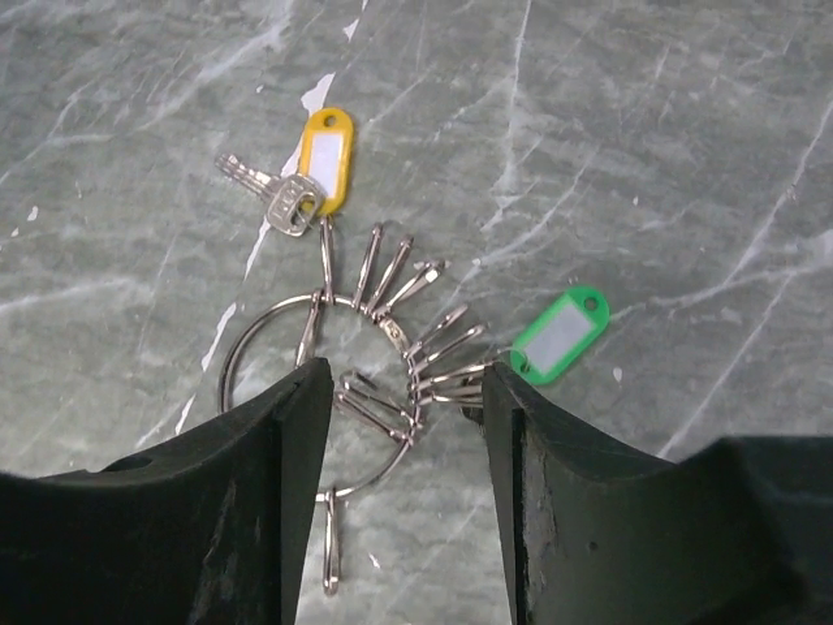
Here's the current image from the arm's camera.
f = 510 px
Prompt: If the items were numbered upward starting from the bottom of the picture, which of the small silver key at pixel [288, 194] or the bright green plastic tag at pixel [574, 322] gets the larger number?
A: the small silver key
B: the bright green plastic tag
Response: A

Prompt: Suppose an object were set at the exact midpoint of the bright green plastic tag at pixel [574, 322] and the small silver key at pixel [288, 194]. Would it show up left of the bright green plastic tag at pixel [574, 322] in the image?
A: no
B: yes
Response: B

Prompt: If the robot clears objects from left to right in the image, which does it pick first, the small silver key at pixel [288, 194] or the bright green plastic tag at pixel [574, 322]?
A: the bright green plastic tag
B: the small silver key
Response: B

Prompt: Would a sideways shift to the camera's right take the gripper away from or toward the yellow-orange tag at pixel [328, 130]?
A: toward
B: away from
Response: B

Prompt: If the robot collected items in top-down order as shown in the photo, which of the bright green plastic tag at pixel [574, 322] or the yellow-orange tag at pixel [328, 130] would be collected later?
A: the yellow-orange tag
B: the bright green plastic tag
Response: B

